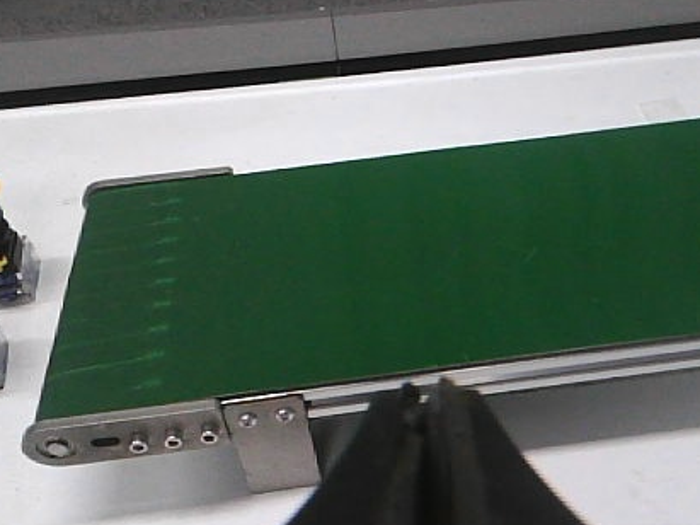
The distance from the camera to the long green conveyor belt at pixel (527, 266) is 388 mm.
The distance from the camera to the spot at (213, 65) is 640 mm.
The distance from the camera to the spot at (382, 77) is 637 mm.
